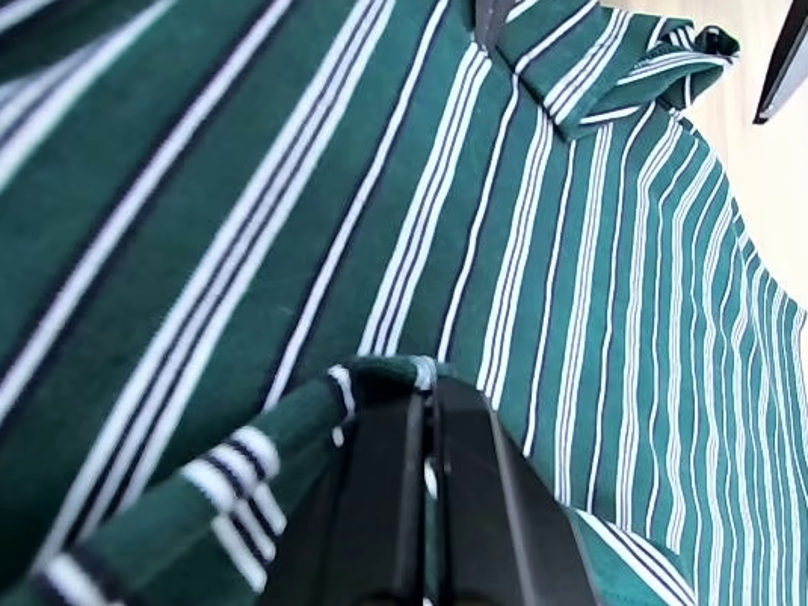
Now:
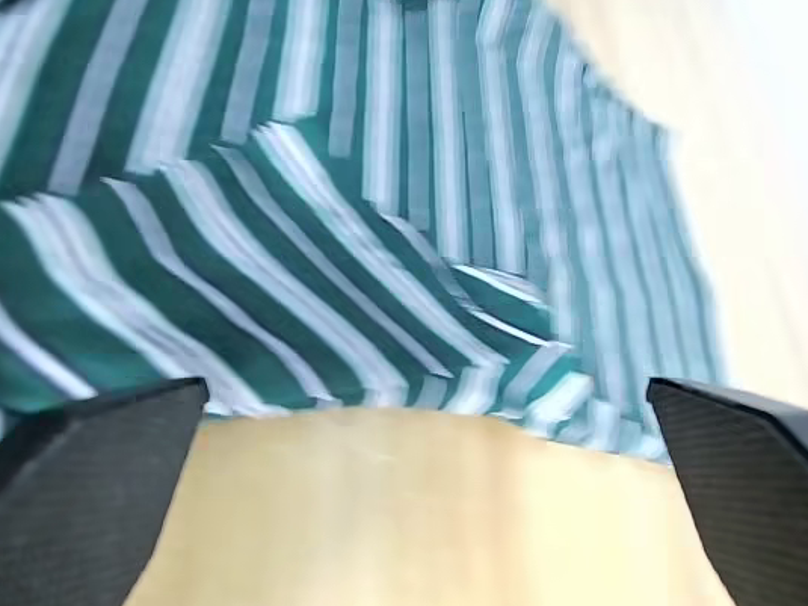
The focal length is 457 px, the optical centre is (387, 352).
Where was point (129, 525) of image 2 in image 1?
on the gripper
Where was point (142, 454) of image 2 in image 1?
on the gripper
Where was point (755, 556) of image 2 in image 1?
on the gripper
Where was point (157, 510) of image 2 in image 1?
on the gripper
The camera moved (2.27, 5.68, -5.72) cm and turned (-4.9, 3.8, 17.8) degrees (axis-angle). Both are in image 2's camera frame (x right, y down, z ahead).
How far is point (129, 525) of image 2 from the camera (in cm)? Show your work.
Same point in image 1: it moves with the camera, so can't triangulate
Depth ~ 6.8 cm
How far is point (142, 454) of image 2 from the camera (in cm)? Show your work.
Same point in image 1: it moves with the camera, so can't triangulate
Depth ~ 7.1 cm
